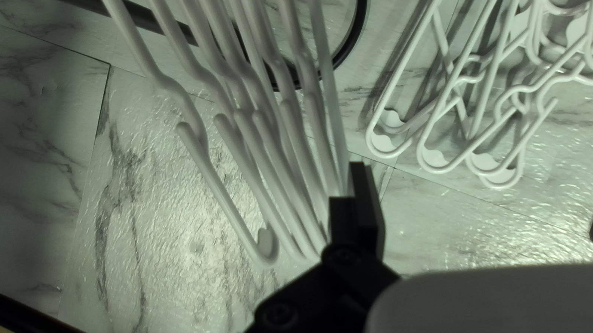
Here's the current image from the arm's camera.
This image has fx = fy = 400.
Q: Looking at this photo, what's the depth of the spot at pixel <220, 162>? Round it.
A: 16 inches
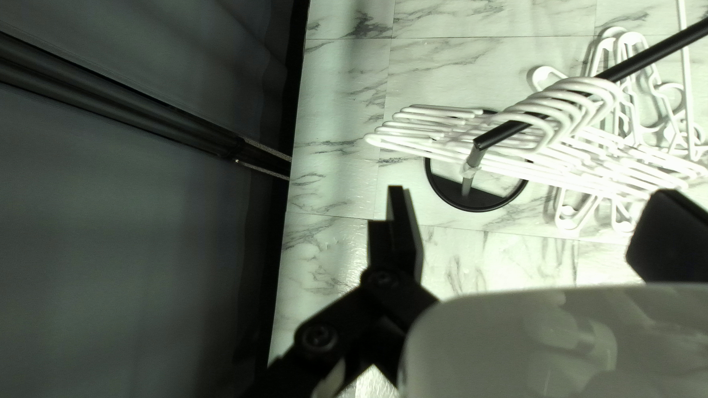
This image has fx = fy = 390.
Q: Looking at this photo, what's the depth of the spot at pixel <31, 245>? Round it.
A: 16 inches
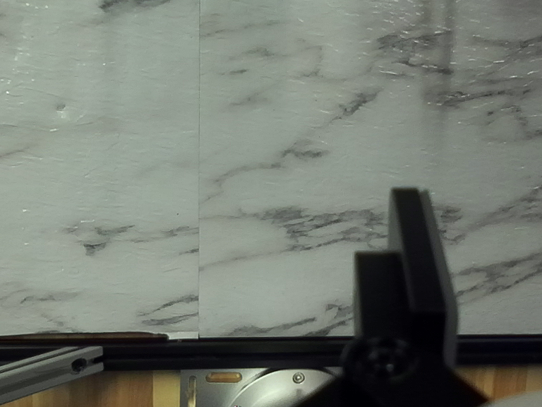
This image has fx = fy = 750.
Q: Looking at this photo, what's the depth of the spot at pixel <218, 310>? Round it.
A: 23 inches
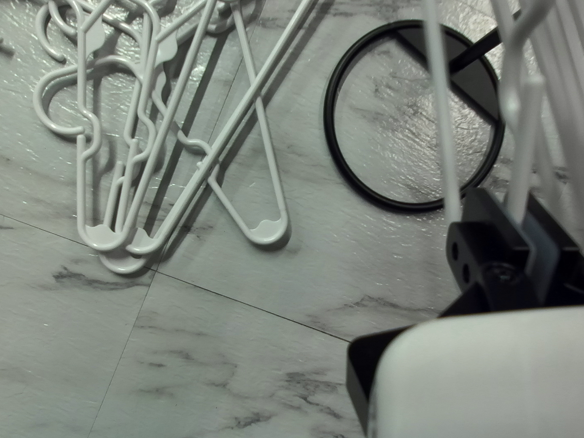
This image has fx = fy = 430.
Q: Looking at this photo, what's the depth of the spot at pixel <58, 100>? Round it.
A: 13 inches
